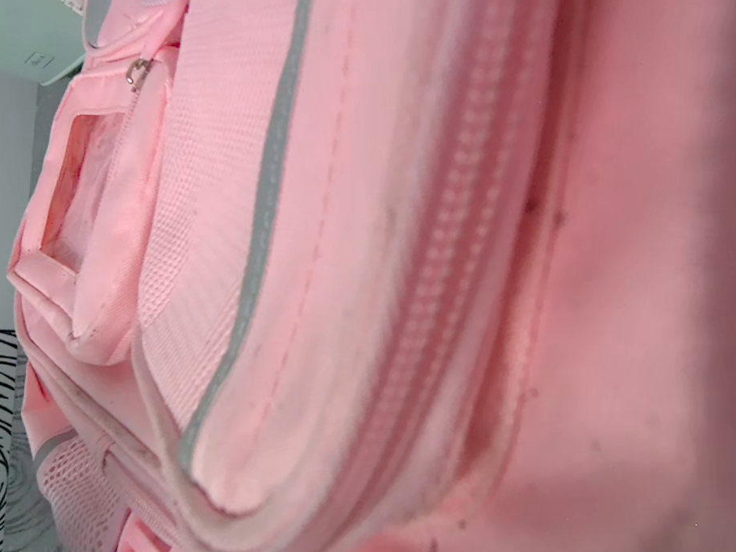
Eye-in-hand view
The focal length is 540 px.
Q1. Which is the more faraway one, the spot at 7,534 or the spot at 34,306?
A1. spot at 7,534

Q2. Which is the more faraway one, the spot at 401,63 or the spot at 276,206?
A2. spot at 276,206

Q3. Which is the more faraway one, the spot at 385,8 or the spot at 114,313?
A3. spot at 114,313

Q4. Give the depth of the spot at 340,100 relative to the camera. I need it in m. Leave out the unit.
A4. 0.073

Q5. How far is the spot at 340,100 away from the spot at 7,534? I need it in m. Leave out the unit.
A5. 0.534

Q6. how far the spot at 385,8 from the spot at 114,313
I need it in m. Leave out the unit.
A6. 0.130

